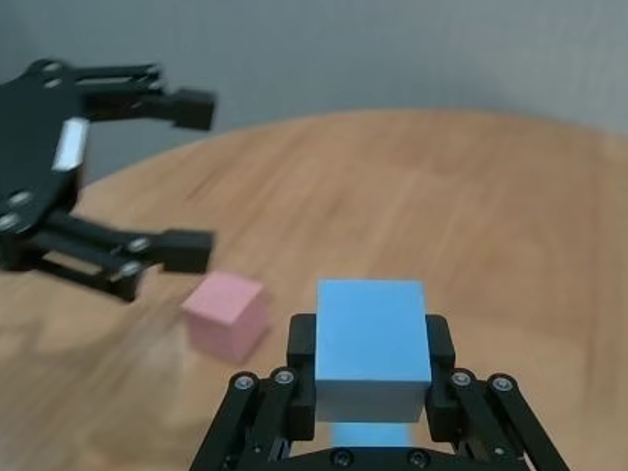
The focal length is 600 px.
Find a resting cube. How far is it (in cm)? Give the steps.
Position in the image: (226, 311)
Edge pixels: (207, 351), (244, 277)
Size in the image = sqrt((244 - 207)**2 + (351 - 277)**2) = 83 px
Real size ~ 4.1 cm
Distance = focal length * real size / size in the image = 600 * 4.1 / 83 = 29.6 cm
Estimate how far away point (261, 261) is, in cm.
36.7
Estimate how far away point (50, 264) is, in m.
0.205
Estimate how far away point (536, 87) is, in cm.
50.6
